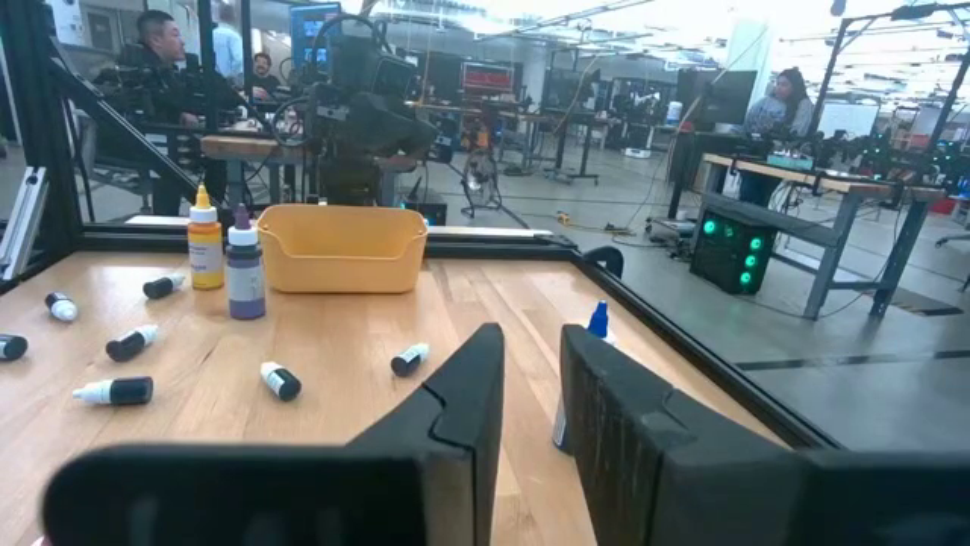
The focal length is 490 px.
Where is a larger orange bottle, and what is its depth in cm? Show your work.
Location: (203, 219)
Edge pixels: (202, 185), (207, 288)
Span in the image = sqrt((207 - 202)**2 + (288 - 185)**2) = 103 px
True span ~ 12.0 cm
Depth = focal length * true span / span in the image = 490 * 12.0 / 103 = 57.1 cm
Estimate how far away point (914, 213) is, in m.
3.001
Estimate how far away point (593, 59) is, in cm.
463.3
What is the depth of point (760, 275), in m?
3.342
